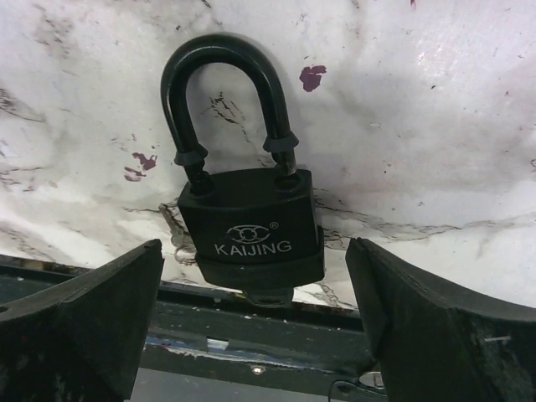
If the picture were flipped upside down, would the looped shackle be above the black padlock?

No

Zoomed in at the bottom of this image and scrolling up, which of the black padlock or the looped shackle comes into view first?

The black padlock

